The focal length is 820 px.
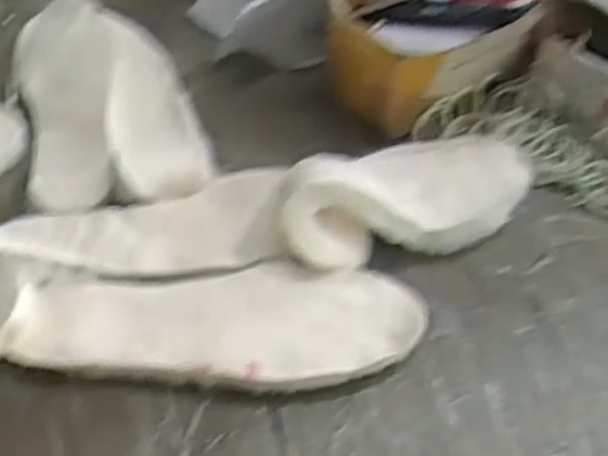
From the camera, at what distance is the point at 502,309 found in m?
0.593

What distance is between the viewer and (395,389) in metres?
0.541

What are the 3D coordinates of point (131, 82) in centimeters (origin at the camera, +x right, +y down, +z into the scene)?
(-14.8, -12.5, 69.5)

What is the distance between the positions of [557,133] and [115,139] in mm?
353

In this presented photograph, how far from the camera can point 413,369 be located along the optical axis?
1.810 feet

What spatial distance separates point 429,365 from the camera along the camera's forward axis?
1.820 feet

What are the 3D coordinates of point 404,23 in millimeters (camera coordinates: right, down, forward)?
(85, -175, 712)

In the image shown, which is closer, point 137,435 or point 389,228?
point 137,435

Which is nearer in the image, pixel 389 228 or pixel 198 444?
pixel 198 444

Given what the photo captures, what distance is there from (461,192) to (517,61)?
15.6cm

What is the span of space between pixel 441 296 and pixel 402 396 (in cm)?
8.5

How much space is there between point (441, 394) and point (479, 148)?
0.717ft

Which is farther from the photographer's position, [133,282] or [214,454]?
[133,282]

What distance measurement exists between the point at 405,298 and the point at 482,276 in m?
0.072

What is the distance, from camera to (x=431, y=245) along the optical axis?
0.604 m

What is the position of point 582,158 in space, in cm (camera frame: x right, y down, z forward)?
(21.9, -5.5, 67.9)

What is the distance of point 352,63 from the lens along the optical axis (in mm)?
676

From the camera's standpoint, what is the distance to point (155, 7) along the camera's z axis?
2.676 feet

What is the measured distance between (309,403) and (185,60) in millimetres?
378

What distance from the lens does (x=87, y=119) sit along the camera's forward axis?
66.5 centimetres

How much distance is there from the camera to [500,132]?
693 mm
